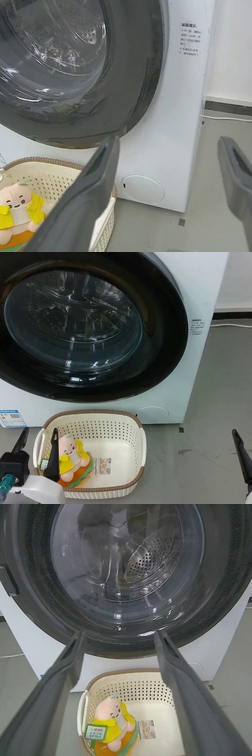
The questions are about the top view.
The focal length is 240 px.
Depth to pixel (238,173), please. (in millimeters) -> 83 millimeters
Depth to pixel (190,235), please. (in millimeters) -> 586 millimeters
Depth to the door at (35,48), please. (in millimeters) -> 517 millimeters
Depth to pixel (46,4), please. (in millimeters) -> 449 millimeters
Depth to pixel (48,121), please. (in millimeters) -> 506 millimeters
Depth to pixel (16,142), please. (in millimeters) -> 660 millimeters
